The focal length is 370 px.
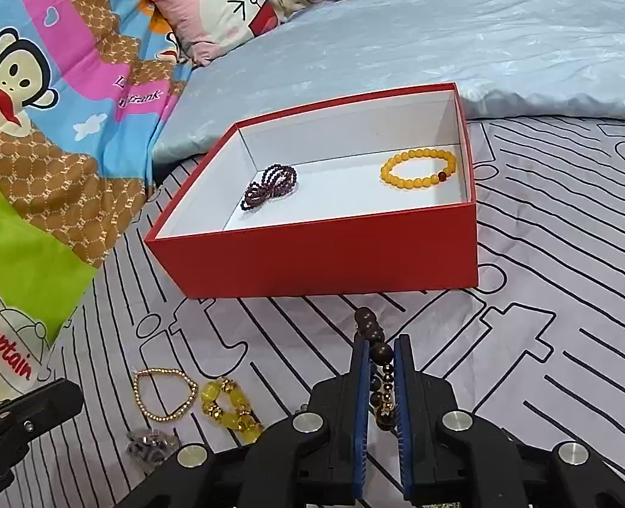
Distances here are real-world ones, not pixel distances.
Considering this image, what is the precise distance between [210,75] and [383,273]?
68.4 cm

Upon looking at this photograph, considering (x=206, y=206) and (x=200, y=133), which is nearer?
(x=206, y=206)

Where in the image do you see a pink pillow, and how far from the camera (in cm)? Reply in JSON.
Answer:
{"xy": [224, 3], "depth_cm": 82.0}

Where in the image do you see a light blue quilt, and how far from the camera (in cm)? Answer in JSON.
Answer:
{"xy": [532, 39], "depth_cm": 42.2}

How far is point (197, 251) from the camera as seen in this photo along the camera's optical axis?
0.810 feet

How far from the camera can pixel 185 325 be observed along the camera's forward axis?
28.0 centimetres

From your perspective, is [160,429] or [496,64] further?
[496,64]

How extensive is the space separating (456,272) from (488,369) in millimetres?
61

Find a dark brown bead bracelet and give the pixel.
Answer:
[378,353]

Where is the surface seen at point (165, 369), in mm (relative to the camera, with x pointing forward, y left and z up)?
(253, 111, -83)

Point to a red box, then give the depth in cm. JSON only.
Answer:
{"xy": [320, 257], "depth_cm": 22.2}

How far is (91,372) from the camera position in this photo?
0.908 feet

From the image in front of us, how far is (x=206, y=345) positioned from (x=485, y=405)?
0.188 m

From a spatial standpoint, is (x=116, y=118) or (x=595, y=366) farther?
(x=116, y=118)

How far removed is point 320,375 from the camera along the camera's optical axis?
21.1 cm

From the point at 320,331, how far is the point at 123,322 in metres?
0.195

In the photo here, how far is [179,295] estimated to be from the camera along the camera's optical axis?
30.8 centimetres

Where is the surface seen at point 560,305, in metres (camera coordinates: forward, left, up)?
(0.182, -0.143, -0.031)

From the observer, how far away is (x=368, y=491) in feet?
0.511

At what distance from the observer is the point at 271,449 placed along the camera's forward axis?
0.066m

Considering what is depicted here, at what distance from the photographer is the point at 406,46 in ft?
1.633

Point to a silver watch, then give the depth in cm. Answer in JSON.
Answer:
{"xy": [147, 445], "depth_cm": 21.3}
